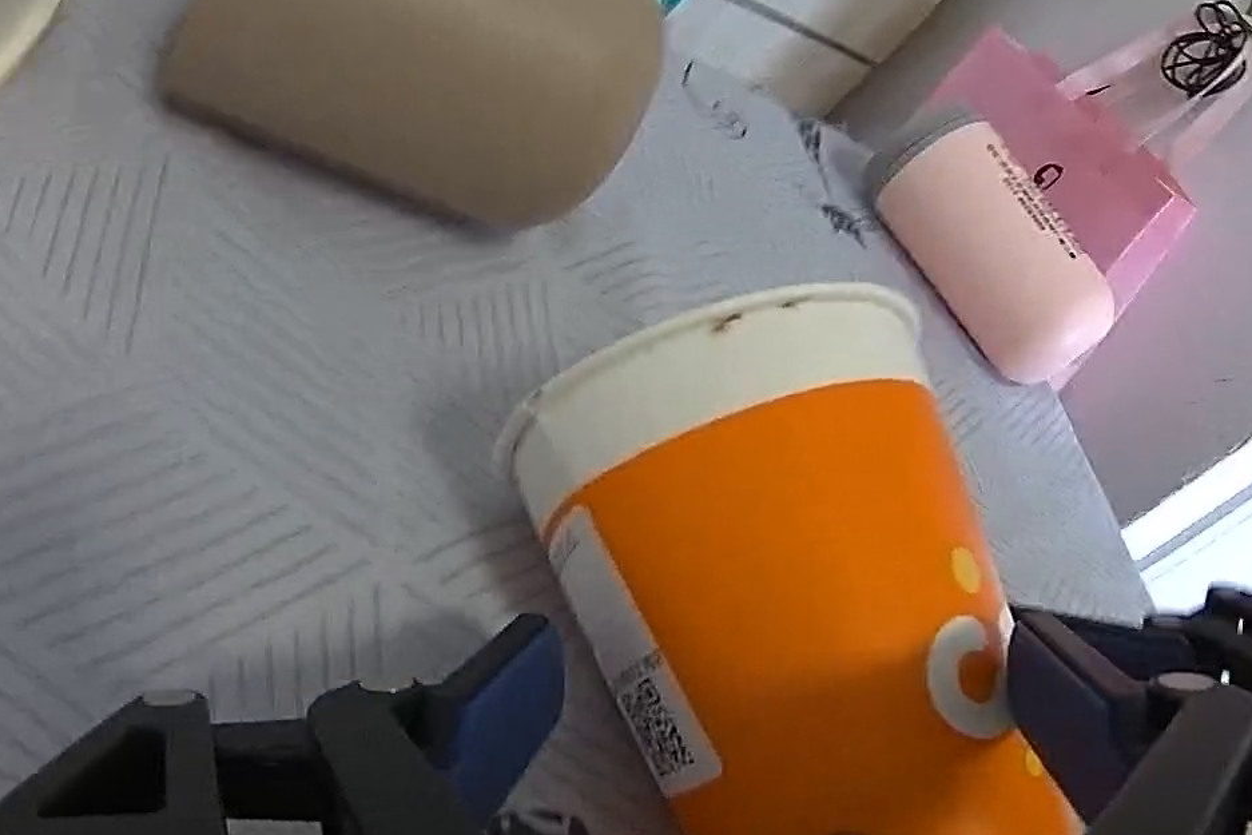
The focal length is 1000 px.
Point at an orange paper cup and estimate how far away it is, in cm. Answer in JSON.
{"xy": [793, 593], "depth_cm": 14.9}
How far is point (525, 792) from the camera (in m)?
0.159
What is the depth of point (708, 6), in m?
1.008
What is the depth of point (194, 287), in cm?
17.0
